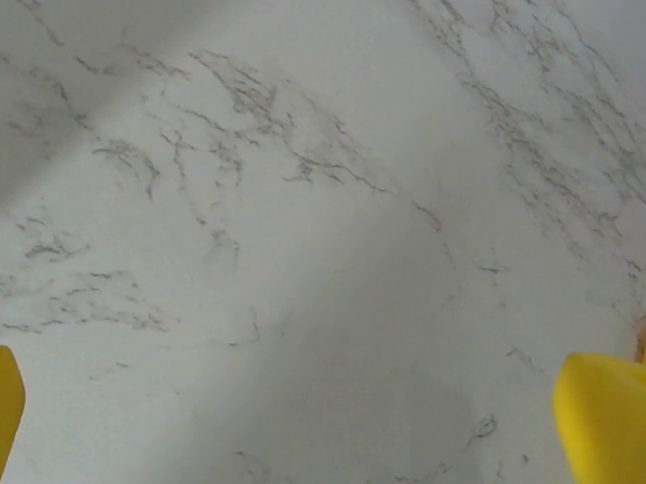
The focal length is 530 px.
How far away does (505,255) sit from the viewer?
26.6cm

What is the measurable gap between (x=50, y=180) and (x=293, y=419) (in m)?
0.12

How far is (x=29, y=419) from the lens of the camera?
161mm

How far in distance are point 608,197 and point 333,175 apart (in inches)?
7.00

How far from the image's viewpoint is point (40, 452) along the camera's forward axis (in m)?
0.16

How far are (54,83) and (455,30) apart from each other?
0.20 m

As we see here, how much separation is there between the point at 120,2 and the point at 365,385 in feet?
0.59

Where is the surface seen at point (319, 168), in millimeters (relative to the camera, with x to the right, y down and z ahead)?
(-2, -31, 223)

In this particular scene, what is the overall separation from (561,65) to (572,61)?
1.1 centimetres

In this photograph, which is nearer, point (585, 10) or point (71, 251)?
point (71, 251)

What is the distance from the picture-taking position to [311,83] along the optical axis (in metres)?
0.23

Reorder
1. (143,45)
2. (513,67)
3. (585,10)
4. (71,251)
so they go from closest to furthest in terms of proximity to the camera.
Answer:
(71,251) < (143,45) < (513,67) < (585,10)

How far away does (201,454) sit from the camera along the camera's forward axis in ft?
0.61

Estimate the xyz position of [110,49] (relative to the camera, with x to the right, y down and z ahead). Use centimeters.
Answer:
(-7.9, -7.2, 18.8)

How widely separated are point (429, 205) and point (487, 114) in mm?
65

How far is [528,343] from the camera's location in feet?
0.87

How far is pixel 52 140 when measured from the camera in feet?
0.57

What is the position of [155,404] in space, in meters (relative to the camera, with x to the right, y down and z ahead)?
(-0.057, 0.056, 0.180)

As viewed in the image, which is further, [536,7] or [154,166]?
[536,7]

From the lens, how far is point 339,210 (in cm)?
22.5

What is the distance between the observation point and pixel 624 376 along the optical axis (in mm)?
84

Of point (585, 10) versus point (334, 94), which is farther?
point (585, 10)

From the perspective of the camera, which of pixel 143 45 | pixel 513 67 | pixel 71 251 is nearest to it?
pixel 71 251
